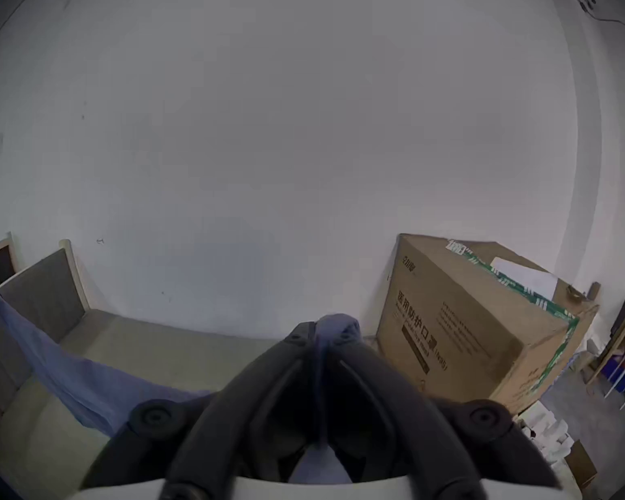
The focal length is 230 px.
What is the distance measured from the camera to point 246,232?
0.772m

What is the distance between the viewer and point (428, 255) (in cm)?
65.1

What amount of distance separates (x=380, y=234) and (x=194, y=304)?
0.794 metres

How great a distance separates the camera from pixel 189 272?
2.670ft

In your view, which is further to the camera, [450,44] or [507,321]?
[450,44]

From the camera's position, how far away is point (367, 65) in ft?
1.894

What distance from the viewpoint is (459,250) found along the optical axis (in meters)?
0.751

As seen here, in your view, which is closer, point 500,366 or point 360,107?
point 500,366

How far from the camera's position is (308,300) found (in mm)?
896

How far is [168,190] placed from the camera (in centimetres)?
69.0

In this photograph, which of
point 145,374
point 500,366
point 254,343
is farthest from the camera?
point 254,343

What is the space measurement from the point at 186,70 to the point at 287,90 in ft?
1.212

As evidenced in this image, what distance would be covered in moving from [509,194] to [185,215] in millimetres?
1376

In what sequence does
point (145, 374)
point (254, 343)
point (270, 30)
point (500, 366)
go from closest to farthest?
point (500, 366) → point (270, 30) → point (145, 374) → point (254, 343)

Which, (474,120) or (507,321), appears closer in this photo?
(507,321)

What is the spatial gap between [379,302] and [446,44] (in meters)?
1.103

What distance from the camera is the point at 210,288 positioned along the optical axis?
844 millimetres

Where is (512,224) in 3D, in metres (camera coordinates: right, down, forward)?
(0.986, -0.104, 0.849)

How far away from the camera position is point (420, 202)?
2.550 ft

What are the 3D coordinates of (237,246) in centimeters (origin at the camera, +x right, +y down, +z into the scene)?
(-26.7, -1.0, 78.9)

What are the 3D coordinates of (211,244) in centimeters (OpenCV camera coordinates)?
(-36.4, -1.4, 77.9)

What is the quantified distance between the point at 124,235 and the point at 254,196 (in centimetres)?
59.2

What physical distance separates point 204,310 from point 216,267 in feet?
0.726
